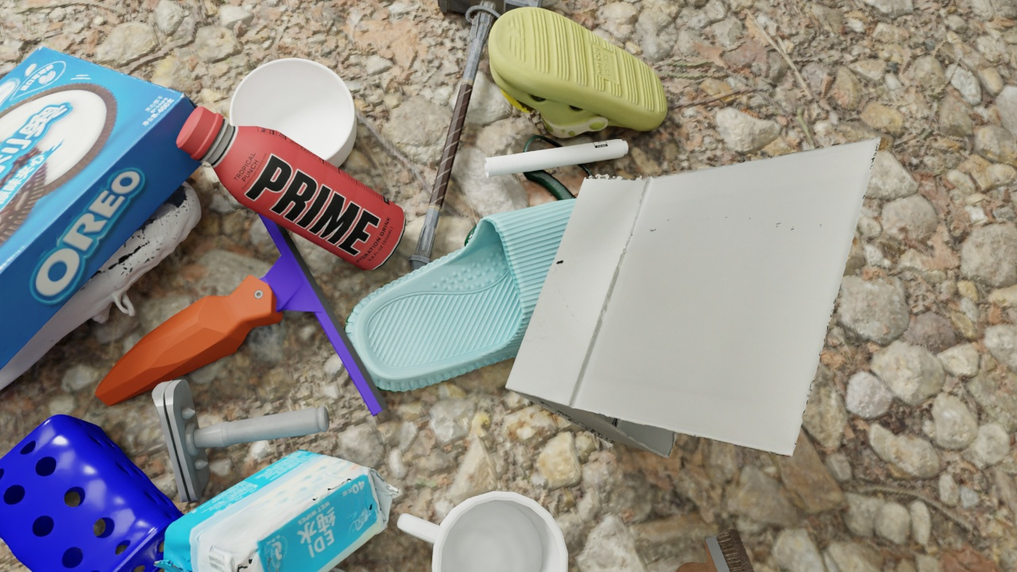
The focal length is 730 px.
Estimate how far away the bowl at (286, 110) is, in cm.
63.3
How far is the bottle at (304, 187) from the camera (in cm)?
56.5
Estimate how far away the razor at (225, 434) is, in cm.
54.3
